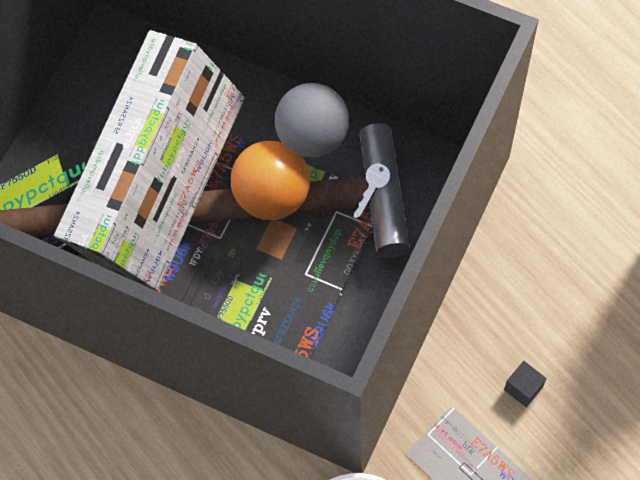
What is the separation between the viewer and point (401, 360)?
102.4 centimetres

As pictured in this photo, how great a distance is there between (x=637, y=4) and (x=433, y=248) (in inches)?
16.63

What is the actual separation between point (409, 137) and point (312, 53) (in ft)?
0.364

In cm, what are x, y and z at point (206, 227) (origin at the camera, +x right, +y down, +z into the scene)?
(-9.3, -1.0, 115.1)

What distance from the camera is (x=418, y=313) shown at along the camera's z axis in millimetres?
1006

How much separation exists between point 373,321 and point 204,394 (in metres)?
0.151

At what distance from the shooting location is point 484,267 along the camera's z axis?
1149 mm

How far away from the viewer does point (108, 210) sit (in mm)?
1001

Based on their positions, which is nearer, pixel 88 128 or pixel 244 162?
pixel 244 162

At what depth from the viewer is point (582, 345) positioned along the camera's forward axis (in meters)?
1.121

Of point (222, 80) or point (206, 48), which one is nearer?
point (222, 80)

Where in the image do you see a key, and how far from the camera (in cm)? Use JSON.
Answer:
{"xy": [374, 183], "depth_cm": 112.7}

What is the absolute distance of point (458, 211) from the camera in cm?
98.7

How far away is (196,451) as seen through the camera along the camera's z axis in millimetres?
1098

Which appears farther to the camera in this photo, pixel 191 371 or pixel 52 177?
pixel 52 177

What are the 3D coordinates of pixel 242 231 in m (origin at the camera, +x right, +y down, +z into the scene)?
(-0.063, -0.007, 1.149)

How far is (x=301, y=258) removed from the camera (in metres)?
1.138

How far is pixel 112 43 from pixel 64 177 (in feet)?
0.505

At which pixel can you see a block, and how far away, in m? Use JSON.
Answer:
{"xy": [525, 383], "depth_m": 1.084}
